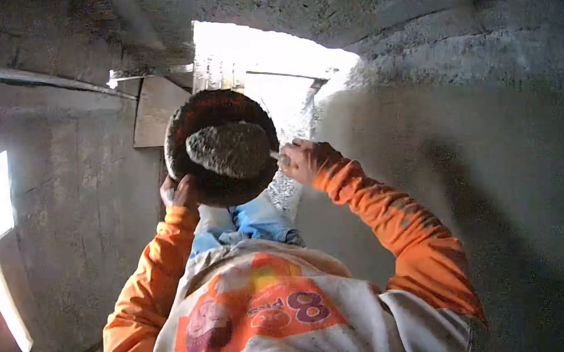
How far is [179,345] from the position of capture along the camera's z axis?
202 mm

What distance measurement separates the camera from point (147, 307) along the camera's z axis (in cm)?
30.1

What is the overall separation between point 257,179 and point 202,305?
0.900ft

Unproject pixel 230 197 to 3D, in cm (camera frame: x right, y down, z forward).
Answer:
(-9.9, 4.3, 48.9)

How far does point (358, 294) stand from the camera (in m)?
0.252

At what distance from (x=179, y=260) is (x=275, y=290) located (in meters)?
0.186

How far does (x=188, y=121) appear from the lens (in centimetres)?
47.3

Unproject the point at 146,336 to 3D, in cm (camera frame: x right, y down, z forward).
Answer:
(-16.9, 20.8, 24.4)

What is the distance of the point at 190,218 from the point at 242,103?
10.56 inches

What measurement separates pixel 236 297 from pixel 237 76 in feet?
3.582

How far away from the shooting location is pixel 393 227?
1.210ft

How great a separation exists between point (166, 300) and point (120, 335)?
4.22 inches

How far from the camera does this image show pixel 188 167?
472 millimetres

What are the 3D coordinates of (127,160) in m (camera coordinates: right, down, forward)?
(-0.956, -0.109, 1.379)

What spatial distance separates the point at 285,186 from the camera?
184.9 cm

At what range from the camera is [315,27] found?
0.749 meters

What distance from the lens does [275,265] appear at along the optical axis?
36.0cm
